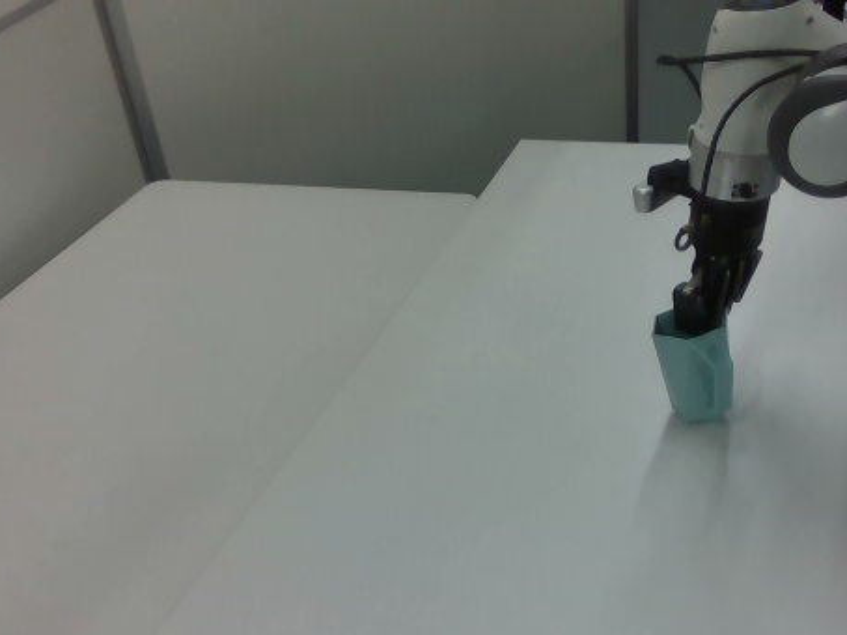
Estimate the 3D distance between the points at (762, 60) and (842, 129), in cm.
12.0
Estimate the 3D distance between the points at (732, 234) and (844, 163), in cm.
18.6
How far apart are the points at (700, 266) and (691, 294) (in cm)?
3.1
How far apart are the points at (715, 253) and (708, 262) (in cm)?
1.1
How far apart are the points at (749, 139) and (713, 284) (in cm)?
16.5
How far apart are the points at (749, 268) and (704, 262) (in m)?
0.085
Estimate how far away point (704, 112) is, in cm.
105.8
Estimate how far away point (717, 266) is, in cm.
113.8
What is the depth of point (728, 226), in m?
1.100
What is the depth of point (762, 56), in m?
0.988
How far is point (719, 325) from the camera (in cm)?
121.6
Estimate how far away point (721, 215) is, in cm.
109.5
